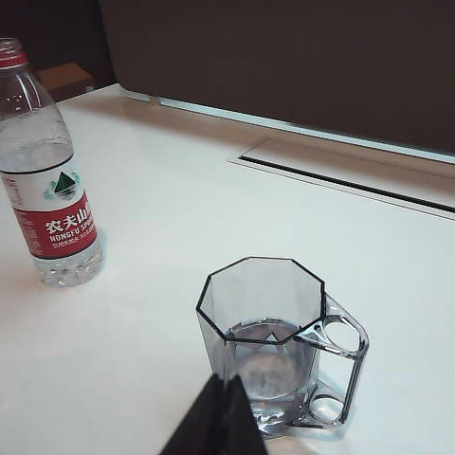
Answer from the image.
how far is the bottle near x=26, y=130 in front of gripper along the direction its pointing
0.268 meters
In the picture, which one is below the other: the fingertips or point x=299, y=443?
Point x=299, y=443
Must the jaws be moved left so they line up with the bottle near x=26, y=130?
Yes
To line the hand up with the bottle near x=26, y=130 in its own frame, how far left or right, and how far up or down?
0.189 meters left, 0.034 meters down
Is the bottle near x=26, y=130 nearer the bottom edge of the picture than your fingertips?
No
